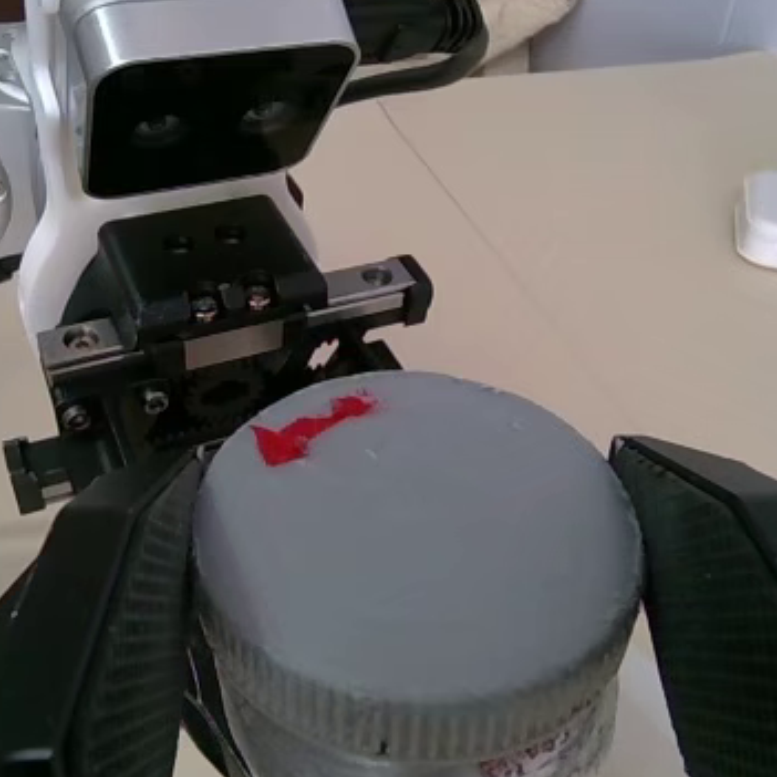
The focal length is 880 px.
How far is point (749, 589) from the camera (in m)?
0.072
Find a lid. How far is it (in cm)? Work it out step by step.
Location: (412, 532)
Endpoints: (198, 565), (638, 565)
Span in the image = 638 - 198 = 440 px
True span ≈ 4.5 cm
Distance = focal length * true span / span in the image = 880 * 4.5 / 440 = 9.0 cm
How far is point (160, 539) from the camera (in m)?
0.084
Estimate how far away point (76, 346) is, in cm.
15.6
